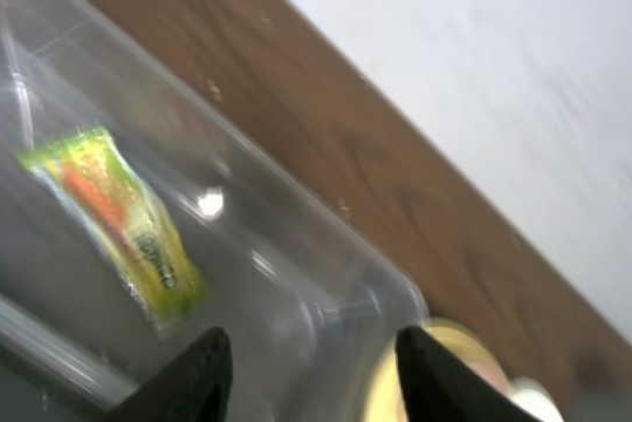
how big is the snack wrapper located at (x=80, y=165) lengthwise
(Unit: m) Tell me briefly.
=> It's about 0.137m long.
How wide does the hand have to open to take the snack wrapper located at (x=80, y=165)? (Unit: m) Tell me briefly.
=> Close to 0.047m.
